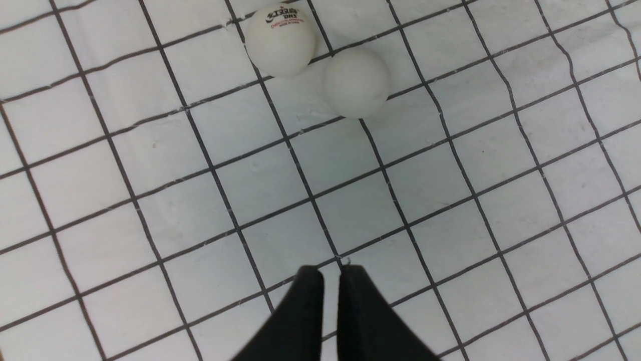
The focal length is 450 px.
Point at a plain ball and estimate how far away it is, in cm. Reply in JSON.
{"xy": [356, 81], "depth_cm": 24.9}
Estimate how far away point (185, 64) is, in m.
0.27
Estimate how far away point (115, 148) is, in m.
0.26
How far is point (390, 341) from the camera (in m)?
0.08
